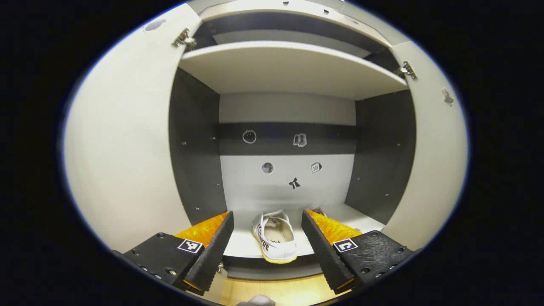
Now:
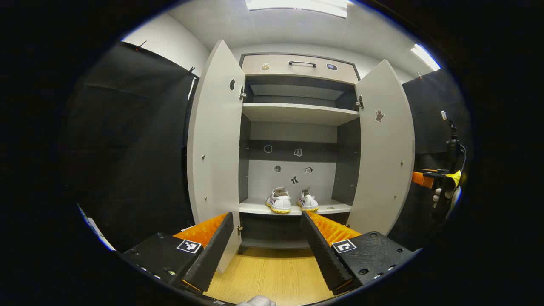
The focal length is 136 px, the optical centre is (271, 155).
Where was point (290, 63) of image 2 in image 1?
[284, 2]
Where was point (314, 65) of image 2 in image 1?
[325, 11]
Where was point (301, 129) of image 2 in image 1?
[303, 102]
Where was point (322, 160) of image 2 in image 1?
[335, 151]
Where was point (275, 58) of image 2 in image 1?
out of view
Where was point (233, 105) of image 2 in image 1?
[159, 54]
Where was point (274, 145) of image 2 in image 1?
[259, 130]
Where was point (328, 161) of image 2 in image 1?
[344, 152]
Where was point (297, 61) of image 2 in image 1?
out of view
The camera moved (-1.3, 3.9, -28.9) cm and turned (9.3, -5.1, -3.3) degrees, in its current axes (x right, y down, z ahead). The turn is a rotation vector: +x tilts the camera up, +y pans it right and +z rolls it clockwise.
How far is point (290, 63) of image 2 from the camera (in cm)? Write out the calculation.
In image 1: (284, 2)
Lens distortion: too large to triangulate
Depth: about 43.3 cm
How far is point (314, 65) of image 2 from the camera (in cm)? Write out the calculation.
In image 1: (325, 11)
Lens distortion: too large to triangulate
Depth: about 43.0 cm
